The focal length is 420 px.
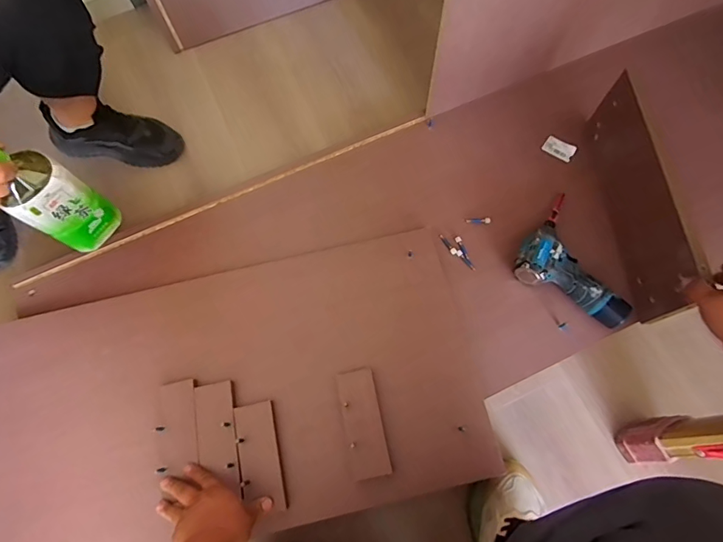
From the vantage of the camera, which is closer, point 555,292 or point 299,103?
point 555,292

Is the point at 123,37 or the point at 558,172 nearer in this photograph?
the point at 558,172

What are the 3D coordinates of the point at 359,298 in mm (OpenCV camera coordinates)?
(-3, 50, 773)

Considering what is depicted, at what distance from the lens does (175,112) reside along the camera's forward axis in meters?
1.075

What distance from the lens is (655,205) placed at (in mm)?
705

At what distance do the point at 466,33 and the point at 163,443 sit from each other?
868 millimetres

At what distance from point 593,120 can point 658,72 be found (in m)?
0.392

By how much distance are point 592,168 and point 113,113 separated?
1045 mm

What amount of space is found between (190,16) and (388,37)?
1.711ft

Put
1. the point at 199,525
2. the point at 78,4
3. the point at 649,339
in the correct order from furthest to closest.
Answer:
the point at 649,339 > the point at 78,4 > the point at 199,525

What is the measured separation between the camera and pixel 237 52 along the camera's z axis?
1.136 meters

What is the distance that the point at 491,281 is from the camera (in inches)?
31.66

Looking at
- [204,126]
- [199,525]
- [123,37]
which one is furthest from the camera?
[123,37]

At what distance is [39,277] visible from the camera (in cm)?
82.6

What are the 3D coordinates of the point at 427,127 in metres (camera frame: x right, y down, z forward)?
(0.141, -0.304, 0.899)

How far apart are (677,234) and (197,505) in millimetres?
825

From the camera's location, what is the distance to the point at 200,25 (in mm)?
1127

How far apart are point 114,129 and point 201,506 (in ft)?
2.701

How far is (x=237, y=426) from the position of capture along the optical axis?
0.681 m

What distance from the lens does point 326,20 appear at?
1190 mm

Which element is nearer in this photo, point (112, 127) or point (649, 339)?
point (649, 339)

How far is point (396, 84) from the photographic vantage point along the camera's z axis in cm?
106.4

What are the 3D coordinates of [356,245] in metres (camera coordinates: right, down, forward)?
(-0.009, -0.048, 0.800)
